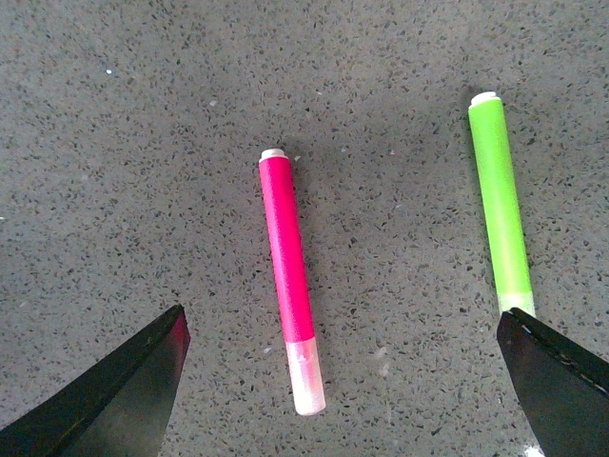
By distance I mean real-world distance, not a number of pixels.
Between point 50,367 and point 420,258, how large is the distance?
210mm

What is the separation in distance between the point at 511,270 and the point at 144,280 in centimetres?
18.5

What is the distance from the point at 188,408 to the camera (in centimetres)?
19.8

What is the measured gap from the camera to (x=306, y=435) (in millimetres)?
190

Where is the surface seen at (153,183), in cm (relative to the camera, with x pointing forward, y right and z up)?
(20.8, -8.3, 2.8)

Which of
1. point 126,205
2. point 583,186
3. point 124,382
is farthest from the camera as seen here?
point 126,205

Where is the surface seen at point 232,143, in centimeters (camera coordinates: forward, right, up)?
(20.3, -3.9, 4.8)

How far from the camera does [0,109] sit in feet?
0.73

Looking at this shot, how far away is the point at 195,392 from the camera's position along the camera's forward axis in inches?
7.80

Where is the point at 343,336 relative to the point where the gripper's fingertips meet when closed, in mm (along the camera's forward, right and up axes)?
(89, 12, -29)

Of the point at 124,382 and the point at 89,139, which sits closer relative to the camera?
the point at 124,382

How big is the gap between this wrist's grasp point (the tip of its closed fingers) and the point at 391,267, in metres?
0.10

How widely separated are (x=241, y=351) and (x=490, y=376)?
123mm

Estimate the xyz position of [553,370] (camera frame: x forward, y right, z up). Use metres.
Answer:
(0.079, 0.052, -0.029)

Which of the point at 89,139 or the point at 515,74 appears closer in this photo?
the point at 515,74

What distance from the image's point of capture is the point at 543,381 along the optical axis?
0.268ft

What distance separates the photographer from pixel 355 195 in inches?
7.59

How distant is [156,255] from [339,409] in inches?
4.92

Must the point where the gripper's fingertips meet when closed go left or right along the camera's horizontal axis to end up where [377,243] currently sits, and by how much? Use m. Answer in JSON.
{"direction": "right", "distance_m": 0.028}

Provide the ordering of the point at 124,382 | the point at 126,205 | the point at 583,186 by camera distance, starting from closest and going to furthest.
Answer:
the point at 124,382 → the point at 583,186 → the point at 126,205

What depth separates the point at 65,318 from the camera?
21.0cm

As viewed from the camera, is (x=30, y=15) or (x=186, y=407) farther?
(x=30, y=15)

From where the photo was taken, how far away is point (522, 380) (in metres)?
0.09

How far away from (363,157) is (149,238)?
0.401 ft

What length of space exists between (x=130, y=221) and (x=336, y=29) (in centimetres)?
15.2

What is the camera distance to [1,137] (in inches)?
8.75

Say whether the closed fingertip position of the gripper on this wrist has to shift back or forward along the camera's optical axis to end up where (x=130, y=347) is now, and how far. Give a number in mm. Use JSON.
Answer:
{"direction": "back", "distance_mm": 20}
